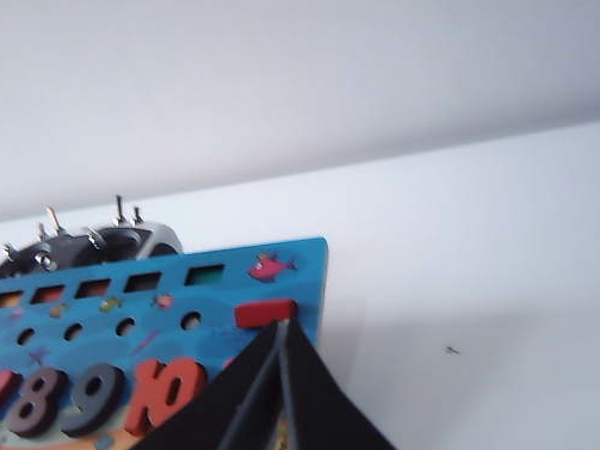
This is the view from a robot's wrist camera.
Work out how far the surface at 106,59 is from the camera's viewpoint.
0.642 m, roughly.
Depth-wise, the surface at 555,365 or the surface at 87,182: which comes first?
The surface at 555,365 is closer.
How far is the surface at 183,326 from me, looking through this camera?
Approximately 0.324 m.
